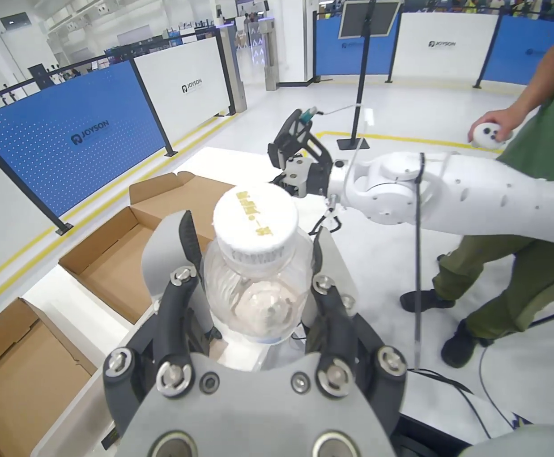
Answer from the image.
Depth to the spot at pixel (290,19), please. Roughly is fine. The camera is 360 cm from the spot at pixel (290,19).
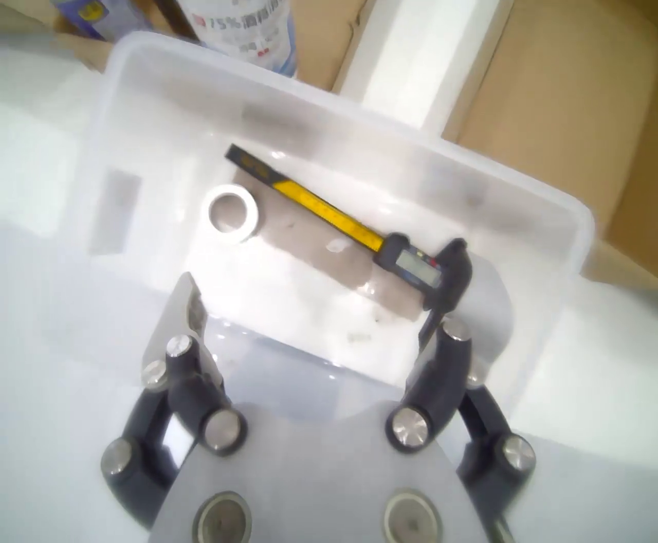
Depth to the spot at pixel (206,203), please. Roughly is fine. The camera is 21 cm from the spot at pixel (206,203).
